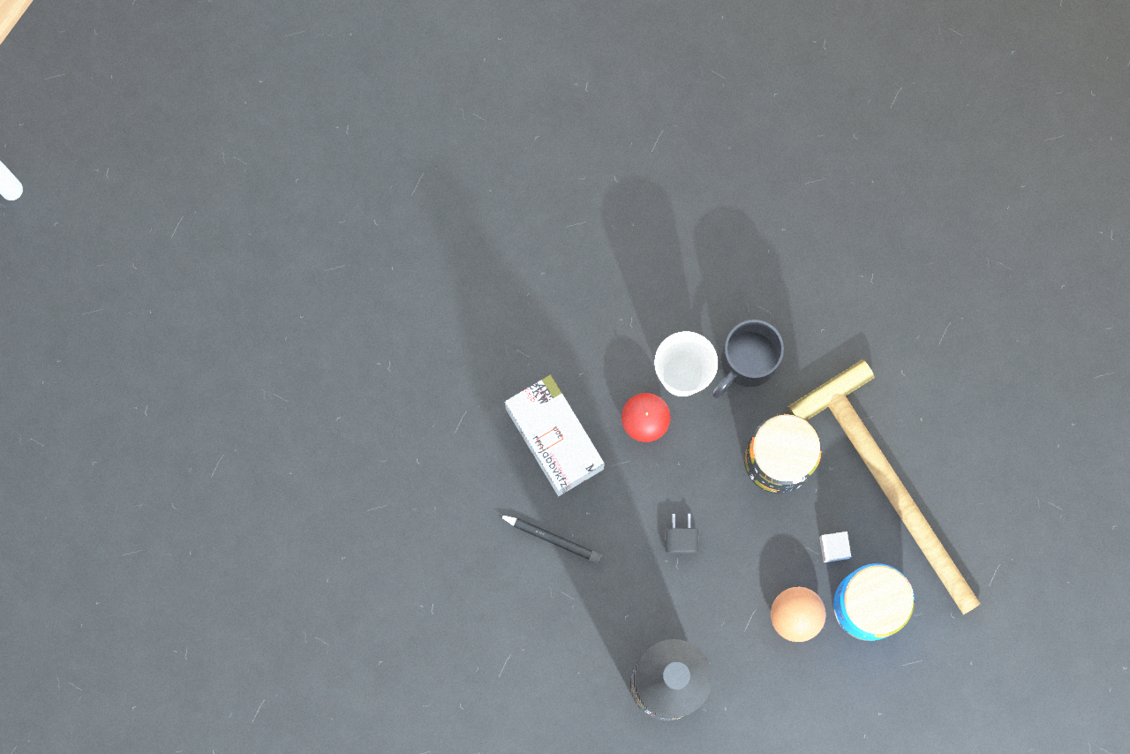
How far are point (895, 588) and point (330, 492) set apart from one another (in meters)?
0.702

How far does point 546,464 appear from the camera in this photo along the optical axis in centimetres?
333.5

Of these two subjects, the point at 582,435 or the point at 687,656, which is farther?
the point at 582,435

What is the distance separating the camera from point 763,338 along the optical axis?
3.424m

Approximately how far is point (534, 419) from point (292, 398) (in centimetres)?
31.1

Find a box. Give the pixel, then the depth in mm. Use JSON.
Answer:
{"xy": [554, 435], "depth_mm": 3340}

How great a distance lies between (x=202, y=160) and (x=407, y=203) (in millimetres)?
263

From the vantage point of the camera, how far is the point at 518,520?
3.385m

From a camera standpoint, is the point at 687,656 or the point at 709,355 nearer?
the point at 687,656

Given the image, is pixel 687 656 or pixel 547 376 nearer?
pixel 687 656

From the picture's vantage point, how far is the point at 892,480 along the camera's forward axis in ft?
11.082

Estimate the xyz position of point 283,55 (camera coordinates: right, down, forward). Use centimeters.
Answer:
(-35.5, -40.6, 348.0)

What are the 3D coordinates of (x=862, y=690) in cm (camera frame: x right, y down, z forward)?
(36.3, 38.3, 336.6)

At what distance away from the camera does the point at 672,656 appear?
122.09 inches

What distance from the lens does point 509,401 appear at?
10.978 feet

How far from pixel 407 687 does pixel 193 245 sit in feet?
2.007

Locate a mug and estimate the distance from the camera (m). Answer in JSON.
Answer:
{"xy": [750, 355], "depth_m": 3.421}

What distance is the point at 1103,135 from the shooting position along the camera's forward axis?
346.6cm

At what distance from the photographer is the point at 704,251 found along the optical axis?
11.300ft
